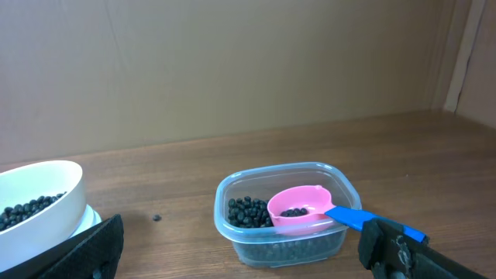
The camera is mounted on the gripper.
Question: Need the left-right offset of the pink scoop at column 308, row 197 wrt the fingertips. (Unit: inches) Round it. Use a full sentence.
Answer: The TCP must translate sideways to align with the pink scoop at column 308, row 197, by 3 inches to the right.

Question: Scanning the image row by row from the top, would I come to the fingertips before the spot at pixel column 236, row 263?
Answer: Yes.

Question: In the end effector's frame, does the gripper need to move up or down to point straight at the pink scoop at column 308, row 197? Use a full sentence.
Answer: In gripper coordinates, pointing straight at the pink scoop at column 308, row 197 requires the gripper to move down.

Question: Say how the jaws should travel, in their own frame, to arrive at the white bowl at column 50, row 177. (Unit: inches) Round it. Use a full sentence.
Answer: The hand-frame displacement from the fingertips to the white bowl at column 50, row 177 is 11 inches to the left, 5 inches down and 9 inches forward.

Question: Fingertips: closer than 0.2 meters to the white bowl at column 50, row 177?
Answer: no

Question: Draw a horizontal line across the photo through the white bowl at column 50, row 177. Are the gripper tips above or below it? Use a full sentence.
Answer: In the photo, the gripper tips are below the white bowl at column 50, row 177.

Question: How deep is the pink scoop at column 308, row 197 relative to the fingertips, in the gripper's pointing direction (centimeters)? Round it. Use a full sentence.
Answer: Only counting the approach direction, the pink scoop at column 308, row 197 is forward of the fingertip plane by 19 centimeters.

